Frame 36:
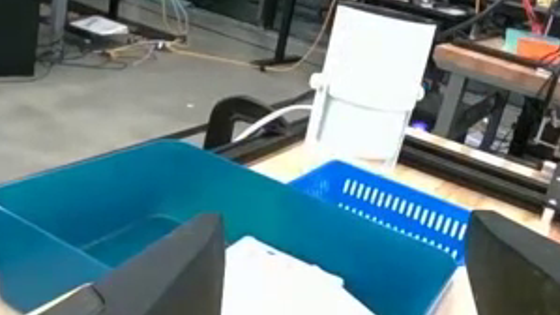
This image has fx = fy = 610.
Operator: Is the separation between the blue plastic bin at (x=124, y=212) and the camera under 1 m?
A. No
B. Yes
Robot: B.
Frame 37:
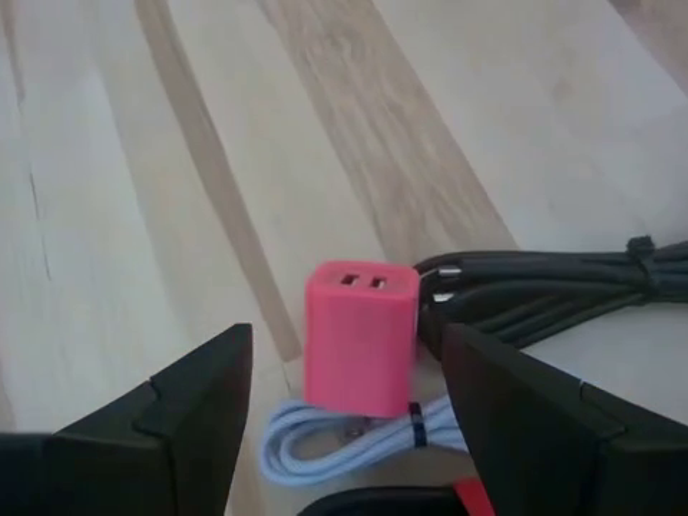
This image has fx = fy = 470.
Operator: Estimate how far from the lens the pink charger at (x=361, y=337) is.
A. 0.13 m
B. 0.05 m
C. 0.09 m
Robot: A.
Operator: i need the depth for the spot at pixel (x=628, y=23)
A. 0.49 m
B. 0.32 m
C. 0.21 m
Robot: C.
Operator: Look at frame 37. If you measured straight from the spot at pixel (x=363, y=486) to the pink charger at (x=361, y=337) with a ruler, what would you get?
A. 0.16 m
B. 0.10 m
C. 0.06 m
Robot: C.
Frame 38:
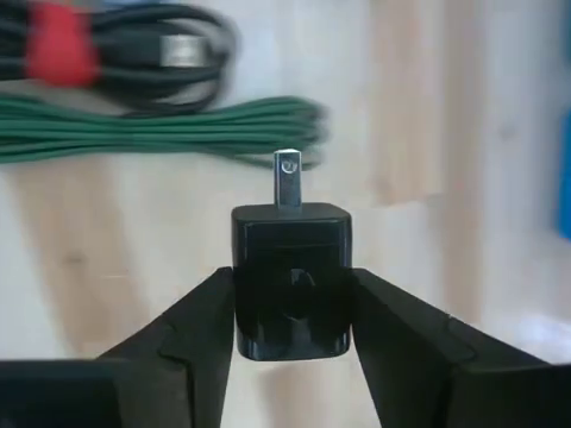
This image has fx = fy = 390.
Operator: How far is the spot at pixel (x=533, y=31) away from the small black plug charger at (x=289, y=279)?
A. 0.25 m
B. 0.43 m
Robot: A.
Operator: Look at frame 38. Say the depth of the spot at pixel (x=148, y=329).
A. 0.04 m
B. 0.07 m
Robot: B.
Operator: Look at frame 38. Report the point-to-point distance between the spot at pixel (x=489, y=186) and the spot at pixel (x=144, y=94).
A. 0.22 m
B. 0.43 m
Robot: A.
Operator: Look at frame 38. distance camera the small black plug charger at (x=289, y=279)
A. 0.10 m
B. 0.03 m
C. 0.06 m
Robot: A.
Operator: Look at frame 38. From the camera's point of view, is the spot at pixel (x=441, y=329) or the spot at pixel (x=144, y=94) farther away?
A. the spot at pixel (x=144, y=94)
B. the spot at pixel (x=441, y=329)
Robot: A.
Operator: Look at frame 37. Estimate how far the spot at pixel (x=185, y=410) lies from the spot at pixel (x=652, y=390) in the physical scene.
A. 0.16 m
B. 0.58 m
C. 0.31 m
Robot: A.
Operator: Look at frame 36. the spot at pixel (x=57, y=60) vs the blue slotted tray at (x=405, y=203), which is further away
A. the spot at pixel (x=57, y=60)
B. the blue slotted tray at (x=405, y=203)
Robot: A.
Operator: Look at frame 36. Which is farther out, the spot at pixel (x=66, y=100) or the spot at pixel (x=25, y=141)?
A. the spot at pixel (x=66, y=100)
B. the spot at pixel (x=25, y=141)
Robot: A.
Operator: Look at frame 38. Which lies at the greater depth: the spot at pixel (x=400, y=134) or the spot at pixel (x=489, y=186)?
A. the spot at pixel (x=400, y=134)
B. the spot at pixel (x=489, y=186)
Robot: B.
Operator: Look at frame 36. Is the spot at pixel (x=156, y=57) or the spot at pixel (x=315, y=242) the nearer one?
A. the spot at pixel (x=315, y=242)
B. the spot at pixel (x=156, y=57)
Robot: A.
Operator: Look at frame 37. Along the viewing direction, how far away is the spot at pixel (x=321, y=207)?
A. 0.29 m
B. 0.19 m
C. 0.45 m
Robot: B.
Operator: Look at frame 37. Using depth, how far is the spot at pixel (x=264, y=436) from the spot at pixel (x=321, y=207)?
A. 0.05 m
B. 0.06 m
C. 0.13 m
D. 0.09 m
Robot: D.
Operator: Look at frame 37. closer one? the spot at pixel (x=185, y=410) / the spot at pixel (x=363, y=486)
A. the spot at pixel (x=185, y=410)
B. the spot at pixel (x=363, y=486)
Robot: A.
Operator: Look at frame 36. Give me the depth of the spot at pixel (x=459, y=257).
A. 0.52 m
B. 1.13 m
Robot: A.
